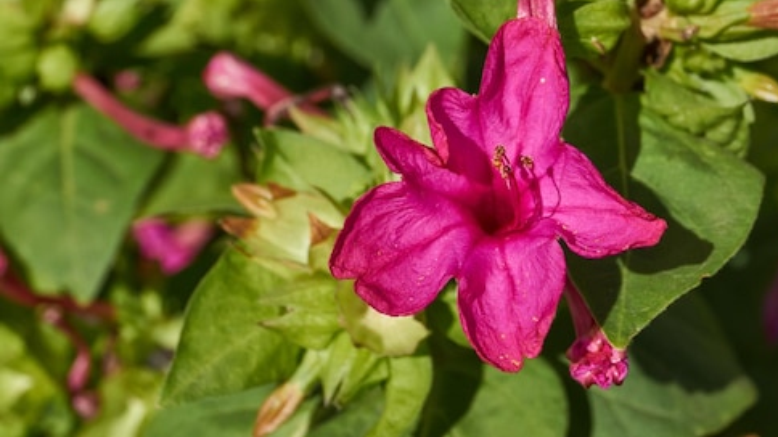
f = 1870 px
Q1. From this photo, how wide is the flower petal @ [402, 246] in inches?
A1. 0.5

